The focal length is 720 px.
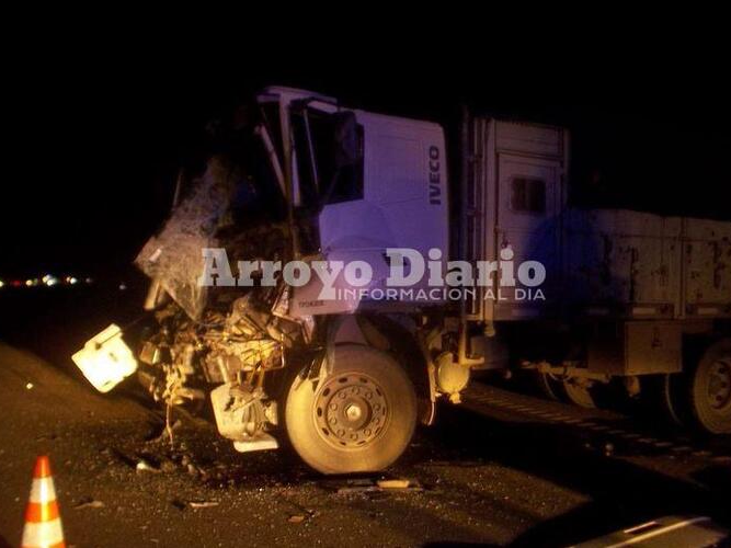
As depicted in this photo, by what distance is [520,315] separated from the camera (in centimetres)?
715

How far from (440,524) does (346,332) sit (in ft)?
6.39

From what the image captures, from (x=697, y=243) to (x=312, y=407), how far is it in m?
5.03

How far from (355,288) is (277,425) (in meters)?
1.36

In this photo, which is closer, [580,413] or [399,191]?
[399,191]

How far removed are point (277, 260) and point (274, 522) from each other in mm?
2066

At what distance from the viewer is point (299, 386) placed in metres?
6.14

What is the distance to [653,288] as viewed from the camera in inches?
315

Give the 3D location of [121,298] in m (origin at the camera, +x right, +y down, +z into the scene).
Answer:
(-2.48, 0.25, 7.36)

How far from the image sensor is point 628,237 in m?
7.77

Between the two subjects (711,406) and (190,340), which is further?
(711,406)

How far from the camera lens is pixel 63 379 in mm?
11008

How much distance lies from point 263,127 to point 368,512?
3180mm

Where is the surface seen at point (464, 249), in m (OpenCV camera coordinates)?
(0.94, -0.24, 6.92)

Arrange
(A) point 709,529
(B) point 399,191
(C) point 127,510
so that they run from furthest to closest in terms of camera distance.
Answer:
1. (B) point 399,191
2. (C) point 127,510
3. (A) point 709,529

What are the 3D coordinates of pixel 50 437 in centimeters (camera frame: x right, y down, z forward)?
(-321, 167, 741)

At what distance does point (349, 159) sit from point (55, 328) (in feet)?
52.3

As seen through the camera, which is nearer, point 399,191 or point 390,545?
point 390,545

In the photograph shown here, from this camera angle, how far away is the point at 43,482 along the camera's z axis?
3.49 metres

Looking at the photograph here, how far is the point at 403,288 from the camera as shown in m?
6.45

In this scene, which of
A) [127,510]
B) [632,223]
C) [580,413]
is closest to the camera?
[127,510]

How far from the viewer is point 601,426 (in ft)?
29.2

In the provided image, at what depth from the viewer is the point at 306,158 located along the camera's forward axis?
19.9 feet
